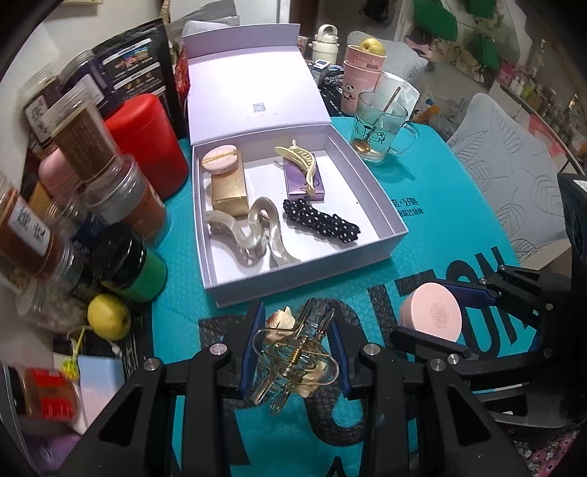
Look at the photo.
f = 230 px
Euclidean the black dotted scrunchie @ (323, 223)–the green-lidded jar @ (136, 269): 8.5 in
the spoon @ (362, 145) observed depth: 13.6 in
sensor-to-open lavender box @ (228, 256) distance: 10.2 in
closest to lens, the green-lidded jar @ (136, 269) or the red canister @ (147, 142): the green-lidded jar
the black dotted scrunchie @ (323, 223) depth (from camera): 10.5 in
